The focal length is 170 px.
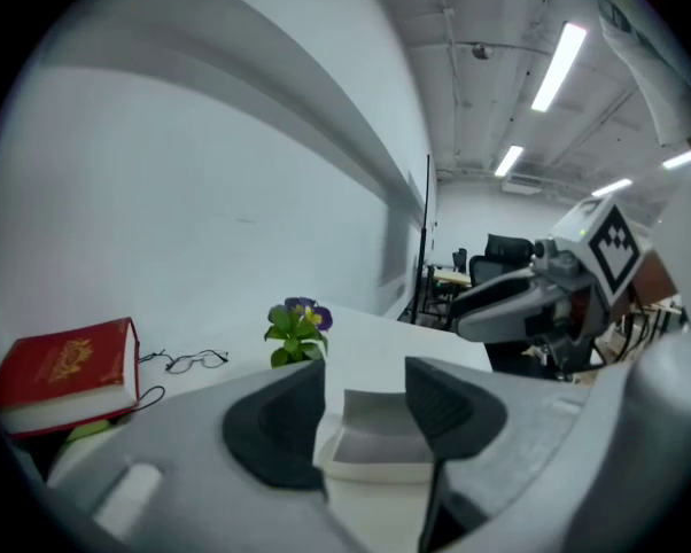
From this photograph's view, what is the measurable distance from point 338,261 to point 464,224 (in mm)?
3626

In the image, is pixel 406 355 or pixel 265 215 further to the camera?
pixel 265 215

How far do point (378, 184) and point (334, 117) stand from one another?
54.7 cm

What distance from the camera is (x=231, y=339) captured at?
357 millimetres

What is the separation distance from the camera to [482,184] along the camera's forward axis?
2857 mm

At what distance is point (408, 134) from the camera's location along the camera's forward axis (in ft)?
3.160

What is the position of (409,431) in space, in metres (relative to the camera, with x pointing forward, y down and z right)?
(0.173, 0.205, 0.081)

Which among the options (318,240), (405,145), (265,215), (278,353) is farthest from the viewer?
(405,145)

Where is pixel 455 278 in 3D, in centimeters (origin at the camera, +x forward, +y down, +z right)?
(149.6, 1.6, 105.6)

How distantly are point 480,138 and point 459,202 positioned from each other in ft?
4.778

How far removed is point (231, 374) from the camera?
10.08 inches

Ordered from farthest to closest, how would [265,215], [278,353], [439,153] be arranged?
[439,153] → [265,215] → [278,353]

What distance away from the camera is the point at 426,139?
162.3 centimetres

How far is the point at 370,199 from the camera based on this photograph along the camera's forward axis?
0.924 meters

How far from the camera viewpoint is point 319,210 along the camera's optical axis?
0.612 metres

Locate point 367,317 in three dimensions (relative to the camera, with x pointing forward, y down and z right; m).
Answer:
(0.534, 0.129, 0.070)

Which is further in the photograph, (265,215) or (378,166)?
(378,166)

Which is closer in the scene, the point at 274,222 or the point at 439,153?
the point at 274,222

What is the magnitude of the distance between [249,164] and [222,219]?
0.514ft

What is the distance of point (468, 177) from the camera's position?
2884mm

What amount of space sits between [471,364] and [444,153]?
3.421m

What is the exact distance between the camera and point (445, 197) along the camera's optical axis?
3223mm

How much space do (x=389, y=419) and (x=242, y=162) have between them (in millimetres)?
589
